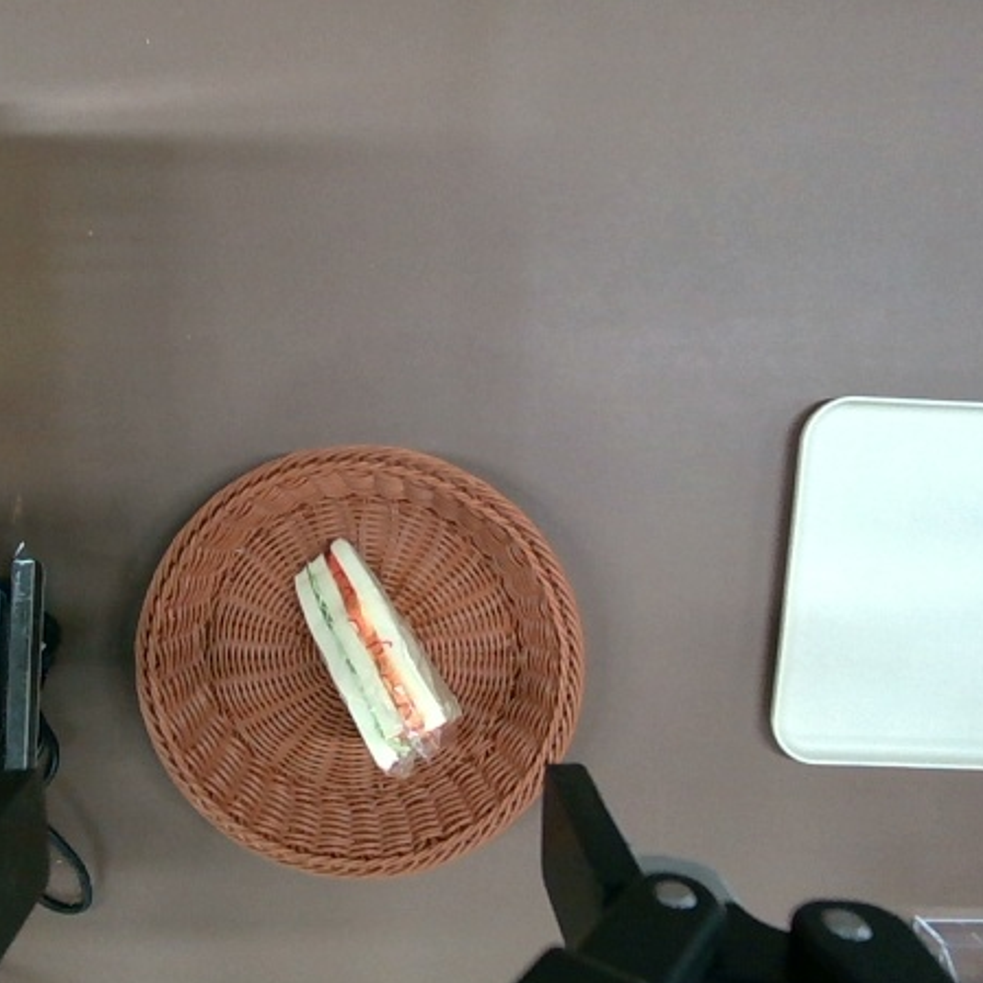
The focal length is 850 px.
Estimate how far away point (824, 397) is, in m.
0.587
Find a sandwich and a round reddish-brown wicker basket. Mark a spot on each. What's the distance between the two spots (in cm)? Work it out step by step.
Sandwich: at (373, 655), depth ≈ 51.1 cm
Round reddish-brown wicker basket: at (215, 681), depth ≈ 59.7 cm
Difference in the image plane ≈ 11.9 cm
Depth difference = 59.7 - 51.1 = 8.6 cm
Straight-line distance = sqrt(difference in the image plane^2 + depth difference^2) = sqrt(11.9^2 + 8.6^2) = 14.7 cm
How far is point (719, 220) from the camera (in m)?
0.572
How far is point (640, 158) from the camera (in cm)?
56.7
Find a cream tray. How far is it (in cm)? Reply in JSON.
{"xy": [949, 581], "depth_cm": 60.3}
